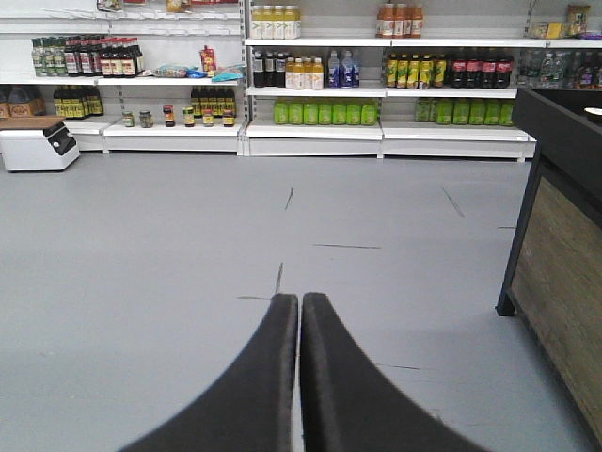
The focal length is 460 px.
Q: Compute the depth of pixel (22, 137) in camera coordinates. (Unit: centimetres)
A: It's about 280 centimetres away.
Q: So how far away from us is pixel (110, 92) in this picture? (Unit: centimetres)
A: Somewhere near 343 centimetres.
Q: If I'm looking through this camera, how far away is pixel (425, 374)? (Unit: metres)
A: Roughly 1.38 metres.
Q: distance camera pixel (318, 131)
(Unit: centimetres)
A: 316 centimetres.
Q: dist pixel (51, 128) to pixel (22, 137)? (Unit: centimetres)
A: It's about 17 centimetres.
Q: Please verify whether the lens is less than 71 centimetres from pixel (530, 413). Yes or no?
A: no
